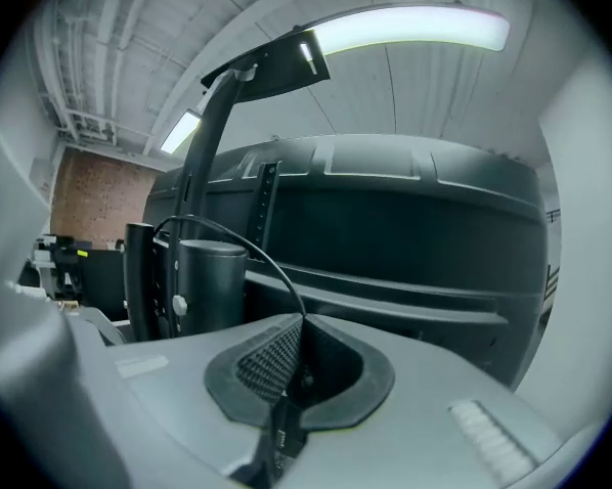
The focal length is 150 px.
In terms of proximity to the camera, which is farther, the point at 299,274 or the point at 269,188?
the point at 269,188

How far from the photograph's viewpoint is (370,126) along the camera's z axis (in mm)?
1329

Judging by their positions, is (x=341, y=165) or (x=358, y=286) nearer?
(x=358, y=286)

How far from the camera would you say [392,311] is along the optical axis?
9.9cm

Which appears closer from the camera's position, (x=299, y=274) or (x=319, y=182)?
(x=299, y=274)

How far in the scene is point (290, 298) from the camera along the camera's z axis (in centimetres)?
12.5

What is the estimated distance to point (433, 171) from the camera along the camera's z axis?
168 mm

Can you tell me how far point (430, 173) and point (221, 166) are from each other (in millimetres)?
418

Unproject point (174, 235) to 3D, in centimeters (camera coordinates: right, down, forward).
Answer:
(-15.3, -0.9, 14.7)

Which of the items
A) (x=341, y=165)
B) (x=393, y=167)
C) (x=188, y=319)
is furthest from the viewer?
(x=341, y=165)

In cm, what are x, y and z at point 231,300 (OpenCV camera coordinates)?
(-5.3, 4.0, 10.1)

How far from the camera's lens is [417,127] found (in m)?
1.13

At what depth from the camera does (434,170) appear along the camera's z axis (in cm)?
16.7

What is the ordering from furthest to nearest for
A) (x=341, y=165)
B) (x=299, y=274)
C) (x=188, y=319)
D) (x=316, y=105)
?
(x=316, y=105)
(x=341, y=165)
(x=299, y=274)
(x=188, y=319)

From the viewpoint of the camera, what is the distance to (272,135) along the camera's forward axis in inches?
67.94

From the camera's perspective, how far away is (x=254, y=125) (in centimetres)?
153.8

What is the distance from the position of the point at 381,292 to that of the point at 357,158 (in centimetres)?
20.2

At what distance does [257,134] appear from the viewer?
171.5 centimetres

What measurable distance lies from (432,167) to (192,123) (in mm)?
1875

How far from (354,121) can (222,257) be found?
1.88 m

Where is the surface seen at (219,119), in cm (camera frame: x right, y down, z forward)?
(-10.6, -15.2, 14.0)

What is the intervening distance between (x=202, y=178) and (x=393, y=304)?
22.1cm

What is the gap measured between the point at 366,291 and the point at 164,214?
53.6cm
